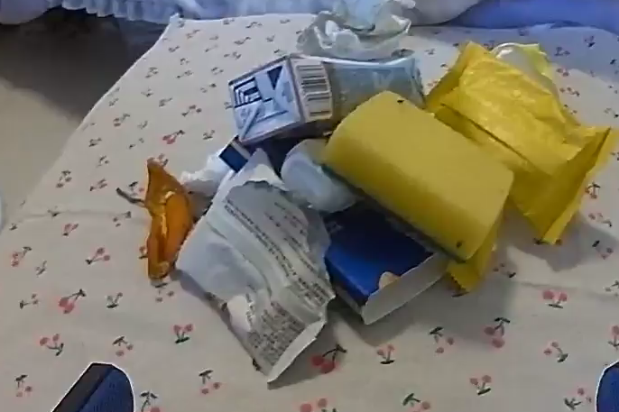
> Depth check: which is nearer the camera, the white torn wrapper at (x=256, y=251) or the yellow bag at (x=512, y=114)?
A: the yellow bag
B: the white torn wrapper
B
> longest dimension the yellow sponge at (x=392, y=150)
A: 29 mm
B: 51 mm
C: 89 mm
D: 17 mm
C
> distance the yellow sponge at (x=392, y=150) and the yellow bag at (x=512, y=114)
A: 324 mm
B: 52 mm
C: 96 mm
D: 177 mm
C
> How far does the yellow sponge at (x=392, y=150) lie from the point of view of this shot?
A: 256 mm
B: 118 mm
A
